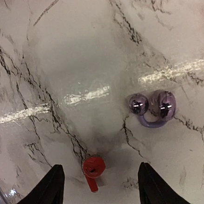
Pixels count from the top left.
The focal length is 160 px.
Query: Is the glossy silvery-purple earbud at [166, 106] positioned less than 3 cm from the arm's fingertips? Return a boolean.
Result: false
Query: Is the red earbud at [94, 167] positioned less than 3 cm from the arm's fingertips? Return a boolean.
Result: true
